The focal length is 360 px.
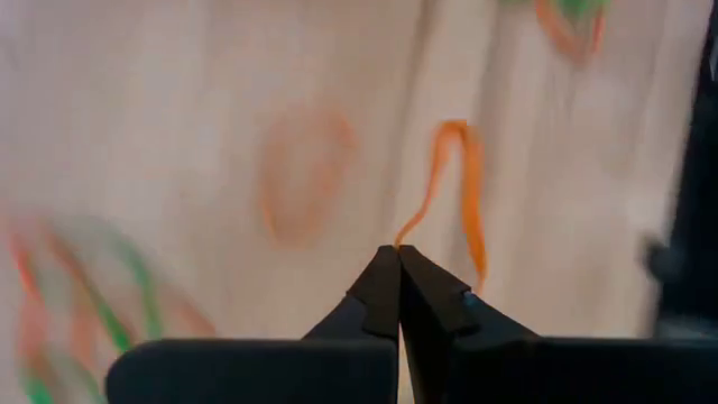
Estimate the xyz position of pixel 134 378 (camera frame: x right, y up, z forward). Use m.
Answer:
(-0.022, -0.017, 0.035)

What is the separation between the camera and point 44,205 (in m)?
0.167

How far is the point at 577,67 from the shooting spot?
9.60 inches

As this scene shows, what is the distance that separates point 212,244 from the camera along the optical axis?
188 millimetres

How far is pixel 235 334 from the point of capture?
7.65 inches

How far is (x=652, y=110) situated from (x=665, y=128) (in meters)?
0.019

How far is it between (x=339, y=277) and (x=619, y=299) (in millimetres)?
216

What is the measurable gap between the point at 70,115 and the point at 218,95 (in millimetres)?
66

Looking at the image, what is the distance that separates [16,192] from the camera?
0.164m

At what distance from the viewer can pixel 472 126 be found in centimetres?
22.5

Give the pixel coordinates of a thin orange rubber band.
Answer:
[459, 184]

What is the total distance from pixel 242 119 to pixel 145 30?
2.36 inches

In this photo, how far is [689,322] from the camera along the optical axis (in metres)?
0.284

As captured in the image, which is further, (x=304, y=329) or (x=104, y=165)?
(x=304, y=329)

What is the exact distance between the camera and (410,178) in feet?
0.708

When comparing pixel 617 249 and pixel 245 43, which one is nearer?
pixel 245 43

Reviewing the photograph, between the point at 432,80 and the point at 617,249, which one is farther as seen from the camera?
the point at 617,249

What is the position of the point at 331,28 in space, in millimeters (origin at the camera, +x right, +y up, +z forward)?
(-17, 96, 197)
